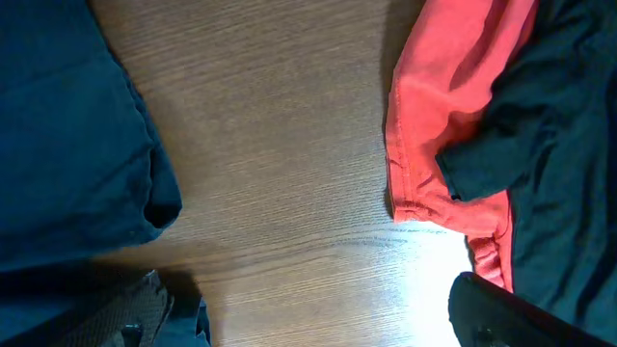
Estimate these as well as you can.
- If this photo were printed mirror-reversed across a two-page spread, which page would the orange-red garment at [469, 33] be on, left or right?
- Left
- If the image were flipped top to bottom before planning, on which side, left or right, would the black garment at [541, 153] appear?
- Right
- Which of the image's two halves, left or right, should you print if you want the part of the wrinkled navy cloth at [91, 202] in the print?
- Left
